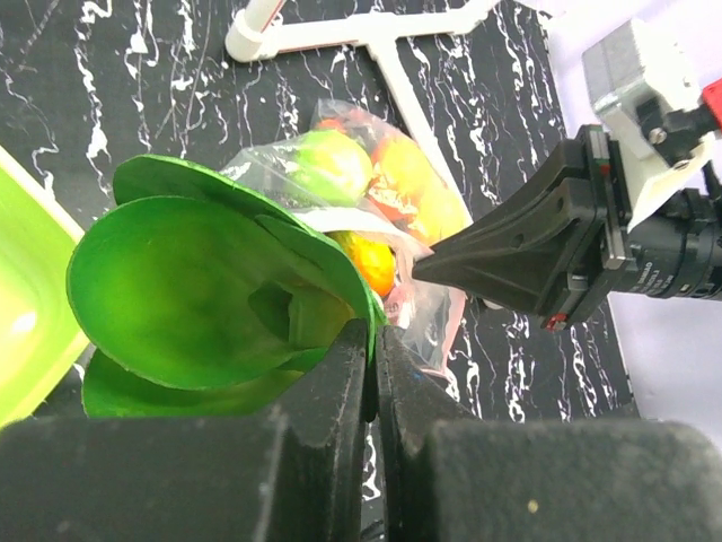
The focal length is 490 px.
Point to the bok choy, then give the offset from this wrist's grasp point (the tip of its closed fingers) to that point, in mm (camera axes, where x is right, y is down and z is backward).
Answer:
(191,294), offset (-59, -11, -15)

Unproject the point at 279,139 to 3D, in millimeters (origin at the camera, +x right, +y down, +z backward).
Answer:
(-85, -137, -512)

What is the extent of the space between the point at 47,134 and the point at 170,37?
0.507 ft

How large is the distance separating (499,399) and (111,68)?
539mm

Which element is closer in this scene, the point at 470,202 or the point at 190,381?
the point at 190,381

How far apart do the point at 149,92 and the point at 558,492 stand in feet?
1.637

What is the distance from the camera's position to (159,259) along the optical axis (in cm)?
15.7

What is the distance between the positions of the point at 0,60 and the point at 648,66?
1.486 ft

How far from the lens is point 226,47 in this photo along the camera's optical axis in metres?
0.494

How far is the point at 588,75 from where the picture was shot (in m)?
0.194

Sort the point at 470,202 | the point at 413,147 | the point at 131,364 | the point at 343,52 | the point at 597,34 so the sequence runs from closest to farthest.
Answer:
the point at 131,364 < the point at 413,147 < the point at 343,52 < the point at 470,202 < the point at 597,34

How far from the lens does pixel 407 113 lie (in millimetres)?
596

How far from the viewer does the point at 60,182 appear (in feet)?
1.286

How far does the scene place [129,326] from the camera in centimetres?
15.5

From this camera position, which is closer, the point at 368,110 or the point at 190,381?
the point at 190,381

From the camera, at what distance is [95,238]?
14.2cm

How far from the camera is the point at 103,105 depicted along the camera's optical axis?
0.424 metres

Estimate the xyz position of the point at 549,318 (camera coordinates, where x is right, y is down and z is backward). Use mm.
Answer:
(110, 28, -279)
